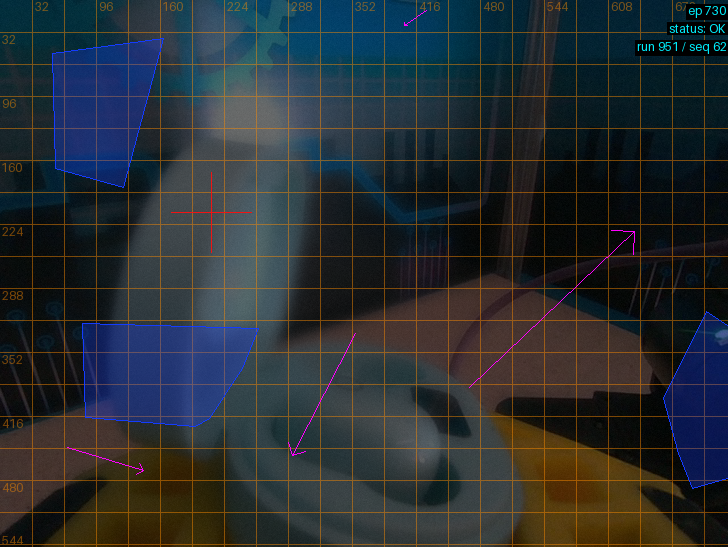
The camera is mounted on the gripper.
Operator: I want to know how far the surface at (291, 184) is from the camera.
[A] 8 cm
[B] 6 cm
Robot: [A]
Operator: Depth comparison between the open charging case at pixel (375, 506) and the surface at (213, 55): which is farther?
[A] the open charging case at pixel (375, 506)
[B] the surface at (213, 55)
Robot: [B]
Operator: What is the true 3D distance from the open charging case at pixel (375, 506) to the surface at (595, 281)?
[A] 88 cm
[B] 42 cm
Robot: [A]
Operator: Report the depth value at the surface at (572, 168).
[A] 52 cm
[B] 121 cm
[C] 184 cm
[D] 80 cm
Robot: [D]
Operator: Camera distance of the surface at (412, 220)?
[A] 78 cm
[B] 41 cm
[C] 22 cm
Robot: [A]
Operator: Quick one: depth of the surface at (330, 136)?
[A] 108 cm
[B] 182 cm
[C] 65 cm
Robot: [C]
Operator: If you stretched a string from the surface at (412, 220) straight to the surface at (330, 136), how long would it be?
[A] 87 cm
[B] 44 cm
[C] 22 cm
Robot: [C]
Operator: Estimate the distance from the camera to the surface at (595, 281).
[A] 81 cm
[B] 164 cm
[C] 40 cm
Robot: [A]
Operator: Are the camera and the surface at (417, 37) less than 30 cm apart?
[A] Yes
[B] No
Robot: [B]
